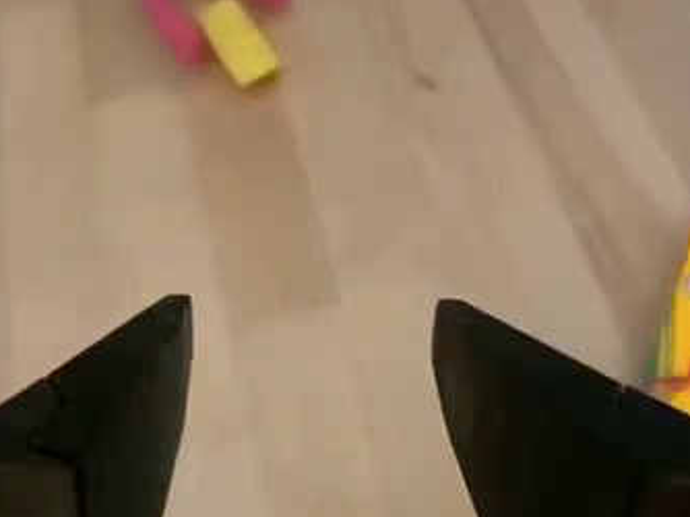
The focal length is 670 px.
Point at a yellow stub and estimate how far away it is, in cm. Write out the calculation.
Location: (238, 38)
Edge pixels: (215, 57), (258, 29)
Span in the image = √((258 − 215)² + (57 − 29)²) = 51 px
Physical span ≈ 2.5 cm
Distance = focal length × physical span ÷ span in the image = 670 × 2.5 ÷ 51 = 32.8 cm
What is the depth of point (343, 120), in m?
0.302
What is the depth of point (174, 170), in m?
0.311
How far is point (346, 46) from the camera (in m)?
0.318
